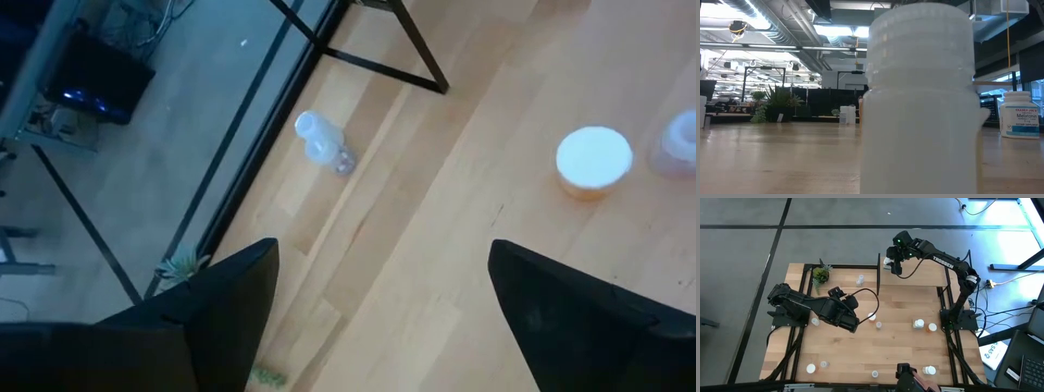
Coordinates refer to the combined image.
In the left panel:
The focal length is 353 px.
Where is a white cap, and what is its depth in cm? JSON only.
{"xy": [595, 161], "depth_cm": 24.8}
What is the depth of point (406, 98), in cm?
41.5
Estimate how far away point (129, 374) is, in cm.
4.9
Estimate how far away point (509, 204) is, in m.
0.33
